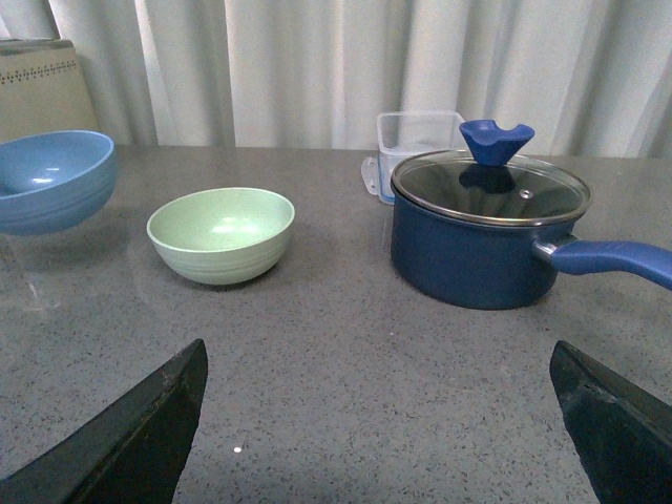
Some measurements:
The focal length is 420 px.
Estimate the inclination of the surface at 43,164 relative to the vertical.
approx. 25 degrees

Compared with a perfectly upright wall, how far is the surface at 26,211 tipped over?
approx. 23 degrees

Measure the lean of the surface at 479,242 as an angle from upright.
approx. 4 degrees

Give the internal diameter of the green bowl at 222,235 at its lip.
approx. 0.127 m

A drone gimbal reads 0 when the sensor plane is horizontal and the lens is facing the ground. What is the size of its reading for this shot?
approx. 60 degrees

